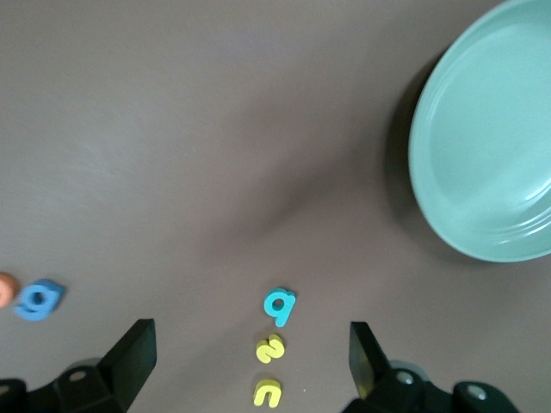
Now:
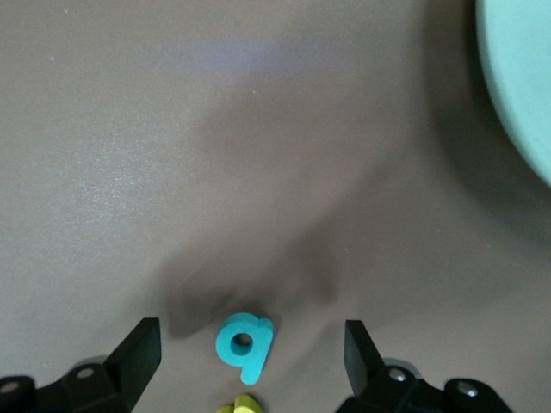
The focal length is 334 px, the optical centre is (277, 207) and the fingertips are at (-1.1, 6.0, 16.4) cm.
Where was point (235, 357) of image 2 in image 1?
[273, 311]
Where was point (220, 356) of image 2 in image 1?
[265, 310]
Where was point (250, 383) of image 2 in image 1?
[280, 326]
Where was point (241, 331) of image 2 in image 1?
[278, 297]
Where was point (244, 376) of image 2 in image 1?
[277, 322]
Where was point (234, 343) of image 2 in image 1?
[274, 304]
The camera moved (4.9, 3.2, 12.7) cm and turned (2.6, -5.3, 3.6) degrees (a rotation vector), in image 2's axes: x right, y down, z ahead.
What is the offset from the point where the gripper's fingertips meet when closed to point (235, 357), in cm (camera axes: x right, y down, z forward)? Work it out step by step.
Match in image 1: (273, 311)
Lens distortion: small
With the camera's turn undone = (273, 311) rotated by (-2.6, 5.3, -3.6) degrees = (311, 327)
Disparity in x = 311 − 235 = 76 px
Pixels from centre = 311 − 277 = 34 px
Depth = (focal length × move right − pixels from centre × move ahead) / disparity = (334 × 4.9 − 34 × 12.7) / 76 = (1636.6 − 431.8) / 76 = 1204.8 / 76 = 15.9 cm
Right of the camera = (x − centre x) × depth / focal length = (235 − 277) × 15.9 / 334 = -2.0 cm
Down from the camera = (y − centre y) × depth / focal length = (357 − 207) × 15.9 / 334 = 7.1 cm
From the fingertips = (right, down, depth) − fingertips = (-2.0, 7.1, 15.9) − (-1.1, 6.0, 16.4) = (-0.9, 1.1, -0.5) cm
Would closing now pinch that exact spot? maybe
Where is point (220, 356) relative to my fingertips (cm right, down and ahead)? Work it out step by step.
Match in image 1: (265, 310)
Lens distortion: small
With the camera's turn undone = (265, 310) rotated by (-2.6, 5.3, -3.6) degrees = (303, 327)
Disparity in x = 303 − 220 = 83 px
Pixels from centre = 303 − 277 = 26 px
Depth = (focal length × move right − pixels from centre × move ahead) / disparity = (334 × 4.9 − 26 × 12.7) / 83 = (1636.6 − 330.2) / 83 = 1306.4 / 83 = 15.7 cm
Right of the camera = (x − centre x) × depth / focal length = (220 − 277) × 15.7 / 334 = -2.7 cm
Down from the camera = (y − centre y) × depth / focal length = (356 − 207) × 15.7 / 334 = 7.0 cm
From the fingertips = (right, down, depth) − fingertips = (-2.7, 7.0, 15.7) − (-1.1, 6.0, 16.4) = (-1.6, 1.0, -0.7) cm
Would closing now pinch that exact spot? maybe
